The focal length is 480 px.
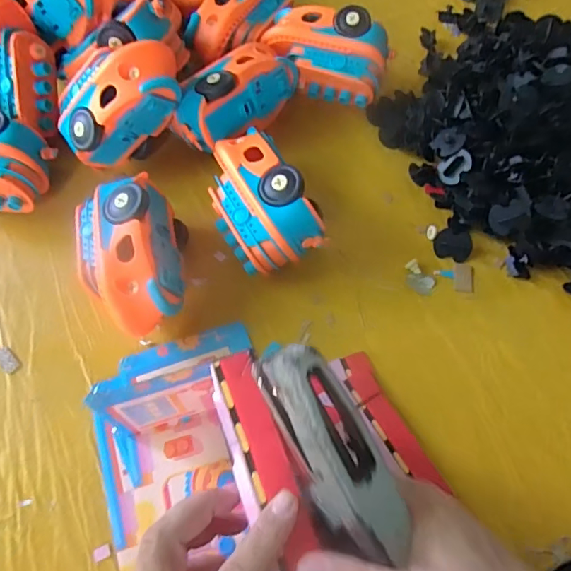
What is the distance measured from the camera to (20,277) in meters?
0.441

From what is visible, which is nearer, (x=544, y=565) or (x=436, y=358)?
(x=544, y=565)

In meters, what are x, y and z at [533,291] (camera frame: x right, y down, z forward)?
(0.221, 0.005, 0.427)

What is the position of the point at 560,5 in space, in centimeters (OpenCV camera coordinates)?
(35.1, -35.8, 61.0)

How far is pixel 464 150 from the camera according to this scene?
1.502ft

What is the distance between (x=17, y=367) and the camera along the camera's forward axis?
0.400 m

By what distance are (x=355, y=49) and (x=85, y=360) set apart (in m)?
0.396

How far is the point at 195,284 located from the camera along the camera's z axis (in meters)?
0.433

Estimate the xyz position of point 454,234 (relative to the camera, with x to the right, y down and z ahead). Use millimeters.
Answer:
(155, -47, 440)

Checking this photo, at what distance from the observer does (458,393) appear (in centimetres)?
38.5

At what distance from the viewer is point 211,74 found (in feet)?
1.489

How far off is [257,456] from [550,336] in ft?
0.924

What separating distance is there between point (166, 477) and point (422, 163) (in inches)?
14.70

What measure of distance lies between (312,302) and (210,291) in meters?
0.092

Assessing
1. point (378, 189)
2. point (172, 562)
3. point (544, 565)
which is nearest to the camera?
point (172, 562)

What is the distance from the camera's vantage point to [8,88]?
457 mm

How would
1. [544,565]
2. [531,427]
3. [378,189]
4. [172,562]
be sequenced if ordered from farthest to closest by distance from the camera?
[378,189]
[531,427]
[544,565]
[172,562]

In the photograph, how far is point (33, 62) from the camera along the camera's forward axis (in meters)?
0.465

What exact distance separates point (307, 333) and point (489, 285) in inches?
6.70

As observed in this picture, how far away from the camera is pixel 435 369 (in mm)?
394

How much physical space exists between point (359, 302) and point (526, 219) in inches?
6.43

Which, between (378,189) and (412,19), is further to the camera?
(412,19)

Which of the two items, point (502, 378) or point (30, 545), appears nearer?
point (30, 545)
